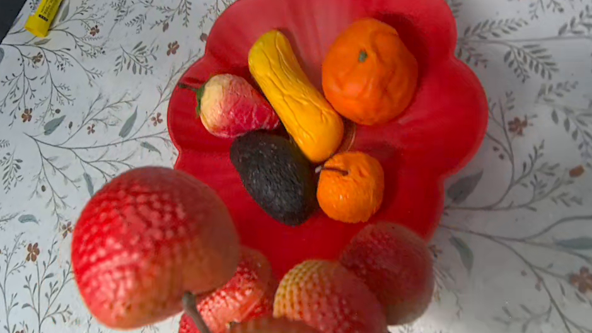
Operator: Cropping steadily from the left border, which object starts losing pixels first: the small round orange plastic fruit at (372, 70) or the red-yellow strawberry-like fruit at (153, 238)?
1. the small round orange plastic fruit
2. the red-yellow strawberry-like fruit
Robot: 2. the red-yellow strawberry-like fruit
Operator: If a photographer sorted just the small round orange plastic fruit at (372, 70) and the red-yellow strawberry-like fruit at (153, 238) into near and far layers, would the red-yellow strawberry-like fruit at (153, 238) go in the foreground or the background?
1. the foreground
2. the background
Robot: 1. the foreground
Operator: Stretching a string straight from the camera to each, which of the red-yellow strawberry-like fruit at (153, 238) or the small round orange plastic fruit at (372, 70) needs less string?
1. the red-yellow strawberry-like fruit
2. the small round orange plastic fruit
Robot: 1. the red-yellow strawberry-like fruit
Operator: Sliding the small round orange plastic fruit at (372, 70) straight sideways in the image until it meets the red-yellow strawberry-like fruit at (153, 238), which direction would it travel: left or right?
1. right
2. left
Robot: 2. left
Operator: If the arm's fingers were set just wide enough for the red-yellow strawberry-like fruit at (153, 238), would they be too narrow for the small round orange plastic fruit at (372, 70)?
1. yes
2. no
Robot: 1. yes
